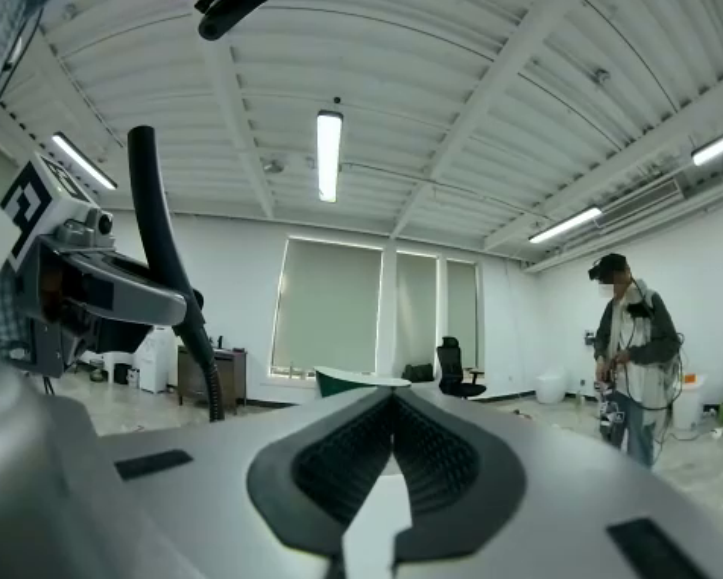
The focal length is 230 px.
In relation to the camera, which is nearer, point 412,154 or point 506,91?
point 506,91

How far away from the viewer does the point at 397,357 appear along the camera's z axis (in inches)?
140.49

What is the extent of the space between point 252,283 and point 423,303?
2.74 meters

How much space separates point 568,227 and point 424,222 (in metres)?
2.15

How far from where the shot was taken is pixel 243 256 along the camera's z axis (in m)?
3.42

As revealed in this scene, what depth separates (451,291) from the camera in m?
3.92

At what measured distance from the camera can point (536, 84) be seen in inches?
39.98

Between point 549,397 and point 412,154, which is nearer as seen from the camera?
point 412,154

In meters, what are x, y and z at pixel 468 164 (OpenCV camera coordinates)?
(1.128, -1.345, 2.085)

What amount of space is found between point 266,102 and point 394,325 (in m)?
3.30

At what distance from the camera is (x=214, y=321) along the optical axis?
3.16m

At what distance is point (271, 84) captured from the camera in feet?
4.57

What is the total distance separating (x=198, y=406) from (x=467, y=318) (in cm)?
434.9

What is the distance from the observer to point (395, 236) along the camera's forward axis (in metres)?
3.56

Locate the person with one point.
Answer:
[635, 357]

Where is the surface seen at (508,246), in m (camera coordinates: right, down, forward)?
(2.790, -0.799, 3.789)

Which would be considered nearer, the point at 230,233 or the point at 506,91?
the point at 506,91

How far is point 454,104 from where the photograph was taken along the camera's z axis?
1418 mm
